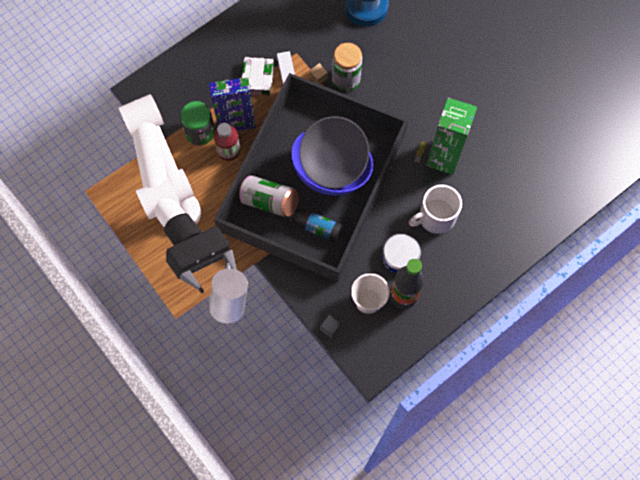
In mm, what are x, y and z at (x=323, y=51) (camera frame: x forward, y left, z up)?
(2253, -9, 461)

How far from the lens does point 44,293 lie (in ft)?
9.915

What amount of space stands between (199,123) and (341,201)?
368 mm

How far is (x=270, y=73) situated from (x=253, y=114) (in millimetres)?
143

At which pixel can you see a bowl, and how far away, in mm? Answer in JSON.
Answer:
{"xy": [334, 152], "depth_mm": 2093}

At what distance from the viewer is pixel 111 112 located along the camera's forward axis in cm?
323.7

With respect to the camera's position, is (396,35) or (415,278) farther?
(396,35)

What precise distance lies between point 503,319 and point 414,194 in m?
0.536

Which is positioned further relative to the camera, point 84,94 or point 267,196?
point 84,94

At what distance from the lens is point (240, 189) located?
2064 mm

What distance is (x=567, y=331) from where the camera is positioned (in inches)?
117.76

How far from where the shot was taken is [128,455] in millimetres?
2855

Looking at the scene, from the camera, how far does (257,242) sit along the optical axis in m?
2.046

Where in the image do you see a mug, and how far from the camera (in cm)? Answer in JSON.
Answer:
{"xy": [438, 209], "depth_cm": 211.6}

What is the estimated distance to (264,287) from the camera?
9.951ft

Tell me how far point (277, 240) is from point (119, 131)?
1330 mm

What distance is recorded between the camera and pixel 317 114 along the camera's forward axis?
2.193m

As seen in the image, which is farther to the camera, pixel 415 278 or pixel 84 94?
pixel 84 94

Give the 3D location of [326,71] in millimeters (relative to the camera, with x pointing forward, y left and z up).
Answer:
(2199, -16, 402)
